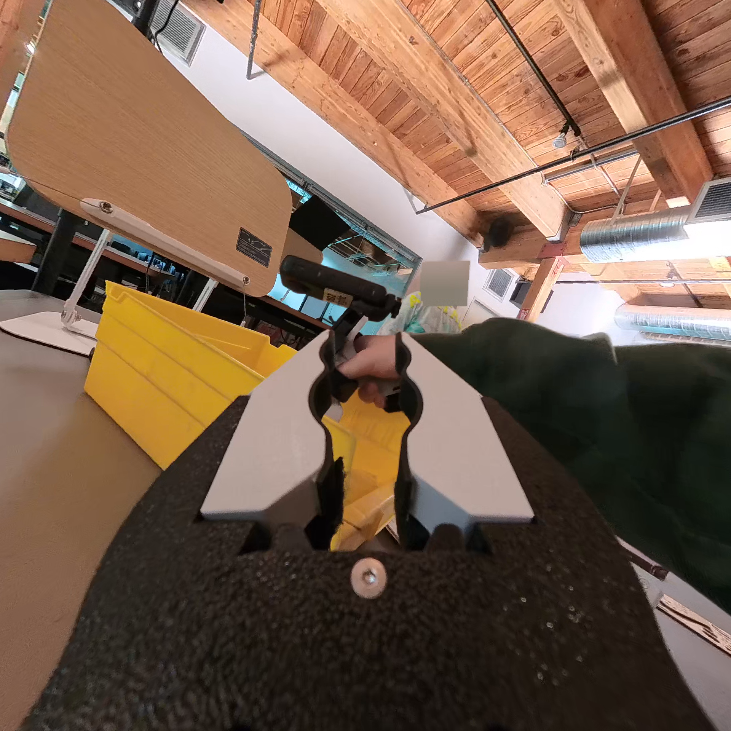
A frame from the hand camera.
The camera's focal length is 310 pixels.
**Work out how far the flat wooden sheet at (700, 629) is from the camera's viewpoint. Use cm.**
Close to 38 centimeters.

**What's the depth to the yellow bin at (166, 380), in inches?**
Estimated at 9 inches.

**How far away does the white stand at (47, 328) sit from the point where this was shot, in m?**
Roughly 0.38 meters.

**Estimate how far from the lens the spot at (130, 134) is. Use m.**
It's 0.36 meters away.

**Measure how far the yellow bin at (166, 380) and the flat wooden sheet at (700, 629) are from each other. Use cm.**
~67 centimeters

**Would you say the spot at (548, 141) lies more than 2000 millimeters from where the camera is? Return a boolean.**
True

